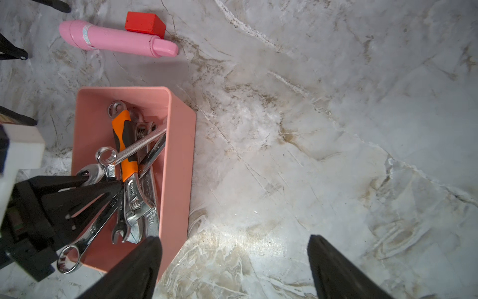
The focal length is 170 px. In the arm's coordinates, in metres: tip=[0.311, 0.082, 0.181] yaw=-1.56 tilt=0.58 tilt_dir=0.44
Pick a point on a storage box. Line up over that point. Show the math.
Storage box: at (156, 102)
Spot straight below the gripper: (265, 190)
Offset right in the image ≈ -0.161 m
Offset up in the image ≈ 0.126 m
Image right, in the arm's axes = (cos(yaw), sin(yaw)) = (cos(-1.56), sin(-1.56)) = (0.011, -1.000)
Image up, in the arm's axes = (-sin(yaw), cos(yaw)) = (1.000, 0.011)
Move = offset right * image right + offset up * image up = -0.161 * (0.011, -1.000) + 0.126 * (1.000, 0.011) = (0.124, 0.162) m
Target = tip + move = (0.311, 0.082) + (0.124, 0.162) = (0.435, 0.244) m
Length of the move = sqrt(0.124^2 + 0.162^2) = 0.204 m
Lined up before the move (within 0.02 m)? 0.204 >= 0.02, so no
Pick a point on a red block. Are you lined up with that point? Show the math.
Red block: at (142, 22)
Spot straight below the gripper: (265, 190)
Offset right in the image ≈ -0.198 m
Offset up in the image ≈ 0.255 m
Image right, in the arm's axes = (cos(yaw), sin(yaw)) = (cos(-1.56), sin(-1.56)) = (0.011, -1.000)
Image up, in the arm's axes = (-sin(yaw), cos(yaw)) = (1.000, 0.011)
Move = offset right * image right + offset up * image up = -0.198 * (0.011, -1.000) + 0.255 * (1.000, 0.011) = (0.253, 0.201) m
Target = tip + move = (0.311, 0.082) + (0.253, 0.201) = (0.564, 0.283) m
Length of the move = sqrt(0.253^2 + 0.201^2) = 0.323 m
Lined up (within 0.02 m)? 0.323 >= 0.02, so no
